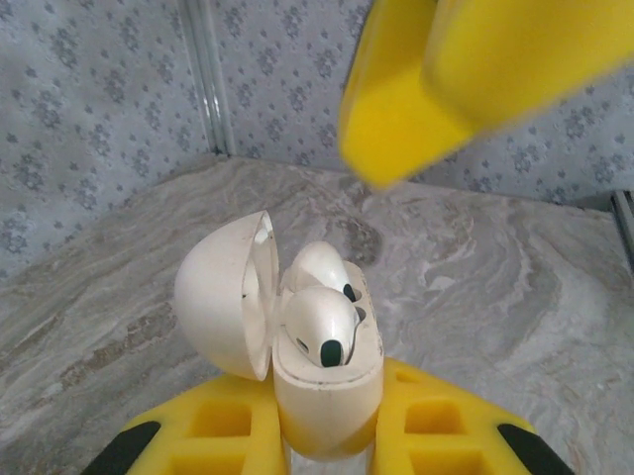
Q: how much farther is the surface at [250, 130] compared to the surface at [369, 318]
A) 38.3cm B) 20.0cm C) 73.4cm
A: C
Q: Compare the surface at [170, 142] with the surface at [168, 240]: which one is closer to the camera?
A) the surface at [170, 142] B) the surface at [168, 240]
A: B
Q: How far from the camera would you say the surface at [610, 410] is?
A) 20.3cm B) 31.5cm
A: B
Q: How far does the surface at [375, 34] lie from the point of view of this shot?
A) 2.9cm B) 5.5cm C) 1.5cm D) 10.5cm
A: D
